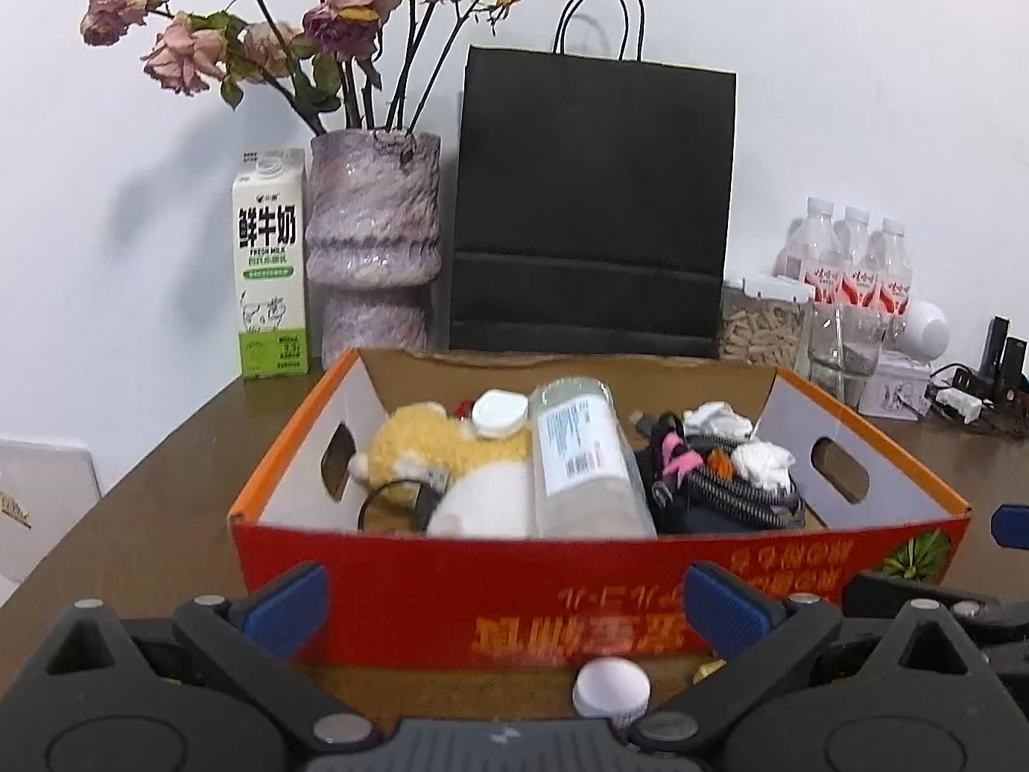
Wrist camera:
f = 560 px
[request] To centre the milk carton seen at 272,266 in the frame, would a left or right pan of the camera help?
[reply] left
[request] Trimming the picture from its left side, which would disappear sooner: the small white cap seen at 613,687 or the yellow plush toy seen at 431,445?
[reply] the yellow plush toy
